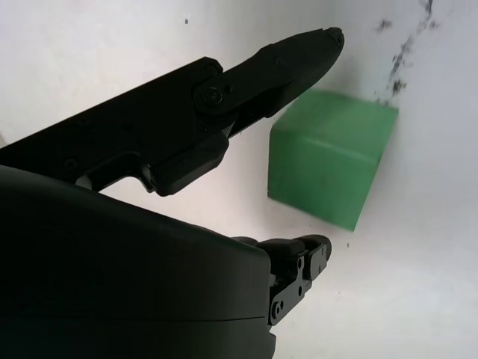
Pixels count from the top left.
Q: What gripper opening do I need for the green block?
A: ~1.9 inches.
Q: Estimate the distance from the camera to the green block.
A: ~5.0 inches.
